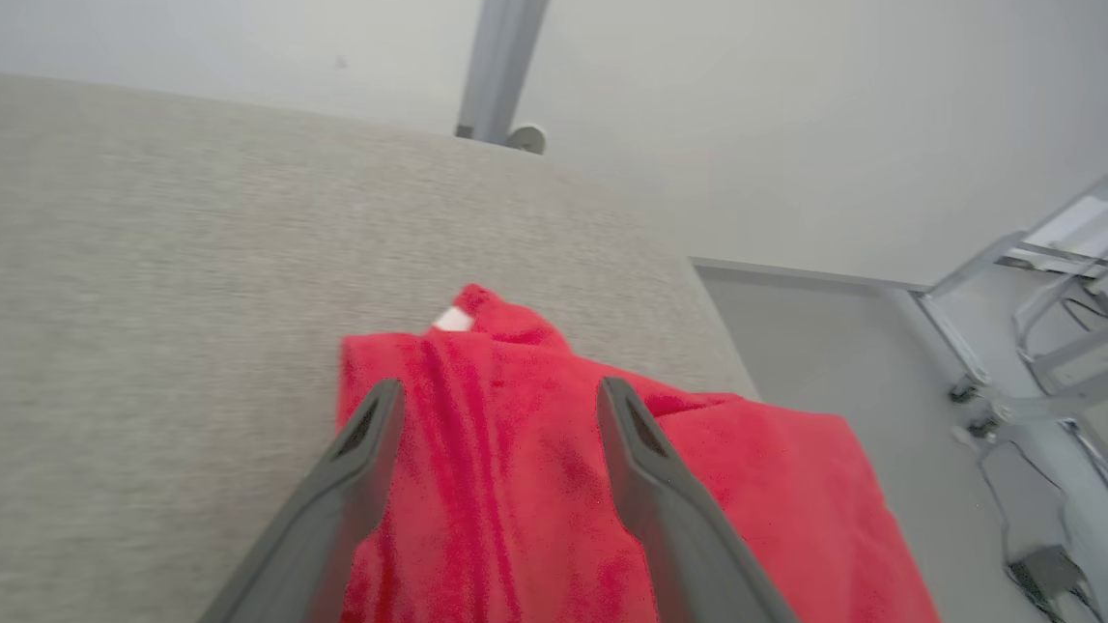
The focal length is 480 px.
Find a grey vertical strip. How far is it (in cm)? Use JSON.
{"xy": [509, 26], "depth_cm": 39.8}
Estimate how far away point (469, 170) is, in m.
0.29
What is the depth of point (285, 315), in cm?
18.7
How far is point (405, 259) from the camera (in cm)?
22.6
